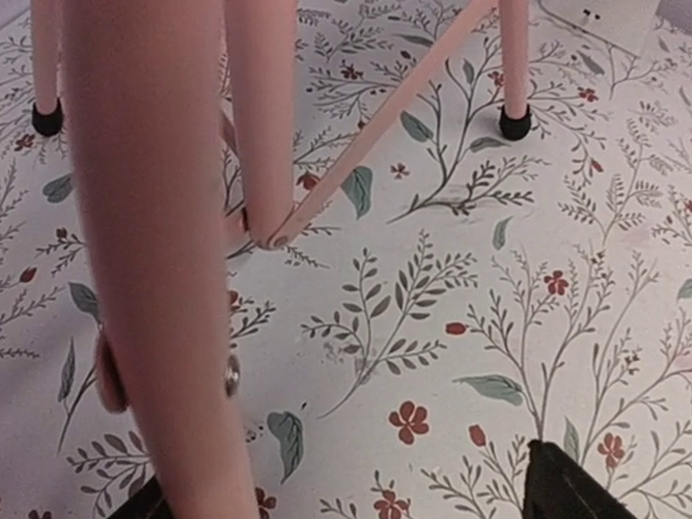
Which way, right or left, should the robot turn its wrist to bring the black foot cap at (46,123) to the middle of the picture?
=> left
Would a robot that believes the black foot cap at (46,123) is further left than the leg at (510,3) in this view be mistaken?
=> no
If only the right half of the picture were kept, would the leg at (510,3) be cropped out?
=> no
